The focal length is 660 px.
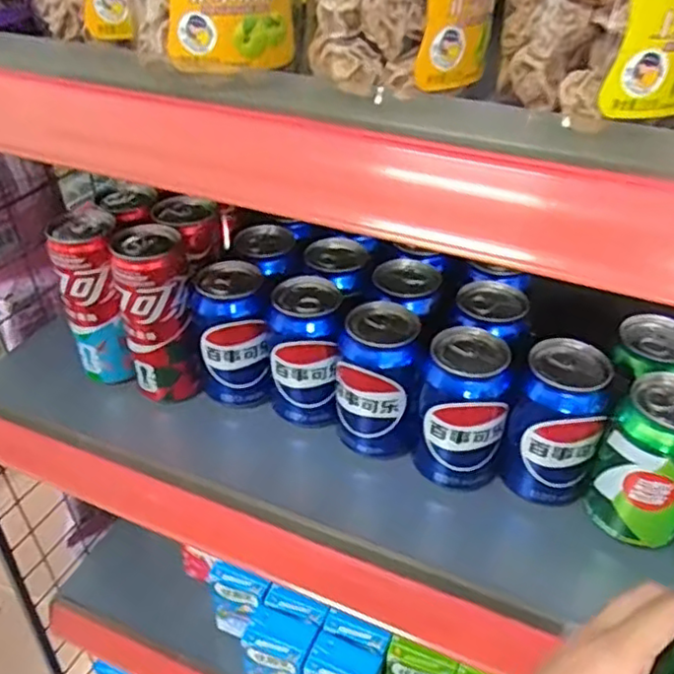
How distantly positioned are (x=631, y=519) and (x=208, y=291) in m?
0.346

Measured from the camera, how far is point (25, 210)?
2.042 feet

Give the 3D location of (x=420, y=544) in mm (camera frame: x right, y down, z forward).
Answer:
(72, 178, 569)

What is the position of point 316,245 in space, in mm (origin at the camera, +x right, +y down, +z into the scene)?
(-17, -77, 559)

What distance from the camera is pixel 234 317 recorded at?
20.31 inches

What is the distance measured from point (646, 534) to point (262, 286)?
32.5 cm

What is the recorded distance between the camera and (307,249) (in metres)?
0.554

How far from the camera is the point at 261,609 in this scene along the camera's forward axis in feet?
2.189

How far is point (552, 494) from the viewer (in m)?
0.484

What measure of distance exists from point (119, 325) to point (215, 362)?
8.8cm

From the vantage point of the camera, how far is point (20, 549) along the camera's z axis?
0.716 metres

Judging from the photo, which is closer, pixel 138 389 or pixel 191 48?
pixel 191 48

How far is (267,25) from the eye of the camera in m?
0.291

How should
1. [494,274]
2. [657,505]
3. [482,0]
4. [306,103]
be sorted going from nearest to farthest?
[482,0], [306,103], [657,505], [494,274]

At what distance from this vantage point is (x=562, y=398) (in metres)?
0.438

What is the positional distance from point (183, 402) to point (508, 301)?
286 mm

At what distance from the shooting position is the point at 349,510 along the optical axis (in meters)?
0.584

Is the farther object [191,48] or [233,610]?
[233,610]

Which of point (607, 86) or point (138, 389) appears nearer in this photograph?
point (607, 86)

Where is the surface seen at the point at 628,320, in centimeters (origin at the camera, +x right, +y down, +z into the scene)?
(21.0, -1.2, 47.7)

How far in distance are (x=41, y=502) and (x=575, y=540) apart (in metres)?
0.548

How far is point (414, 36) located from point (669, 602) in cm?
27.4

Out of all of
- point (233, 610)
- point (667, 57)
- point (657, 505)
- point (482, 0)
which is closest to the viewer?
point (667, 57)
